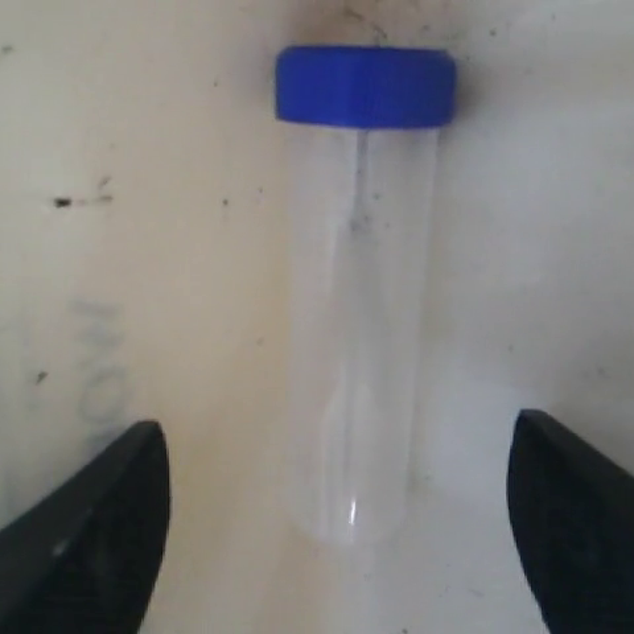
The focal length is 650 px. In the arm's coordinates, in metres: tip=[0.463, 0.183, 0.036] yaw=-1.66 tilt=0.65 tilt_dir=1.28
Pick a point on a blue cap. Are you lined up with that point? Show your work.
Blue cap: pixel (345, 86)
Spot straight below the gripper: (395, 421)
Gap right in the picture ≈ 0.003 m
Gap up in the picture ≈ 0.067 m
Picture right, in the arm's axes = (cos(yaw), sin(yaw)) = (cos(-1.66), sin(-1.66)) = (-0.089, -0.996)
Picture up, in the arm's axes = (-sin(yaw), cos(yaw)) = (0.996, -0.089)
Move = gap right × picture right + gap up × picture up = 0.003 × (-0.089, -0.996) + 0.067 × (0.996, -0.089) = (0.066, -0.009) m
Target = tip + move = (0.463, 0.183) + (0.066, -0.009) = (0.529, 0.174) m
Distance to move = √(0.066² + (-0.009)²) = 0.067 m
Lined up (within 0.02 m)? 0.067 ≥ 0.02, so no
